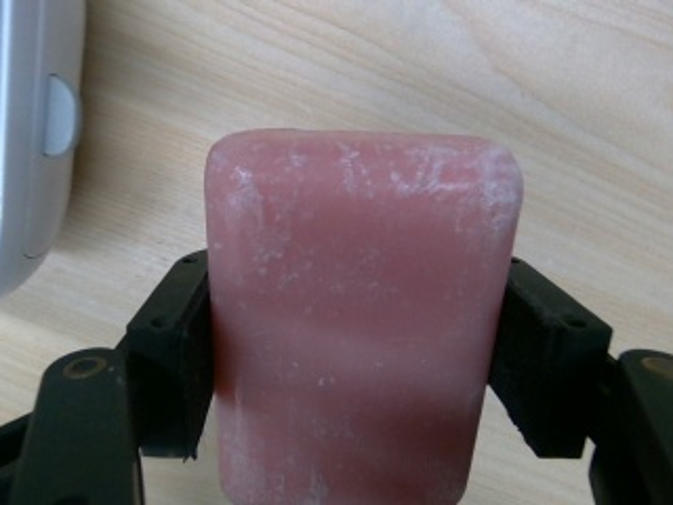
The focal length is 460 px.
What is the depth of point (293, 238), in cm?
7.2
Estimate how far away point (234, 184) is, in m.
0.071
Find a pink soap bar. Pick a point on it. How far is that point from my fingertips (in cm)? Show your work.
Where the fingertips would meet: pixel (342, 278), depth ≈ 11.2 cm
Pink soap bar: pixel (364, 219), depth ≈ 7.0 cm
Forward = object depth - fingertip depth = 7.0 - 11.2 = -4.2 cm
Right of the fingertips ≈ 0.0 cm
Down from the fingertips ≈ -1.1 cm
Total distance = sqrt(forward^2 + right^2 + down^2) = sqrt((-4.2)^2 + 0.0^2 + (-1.1)^2) = 4.3 cm
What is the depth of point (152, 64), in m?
0.154
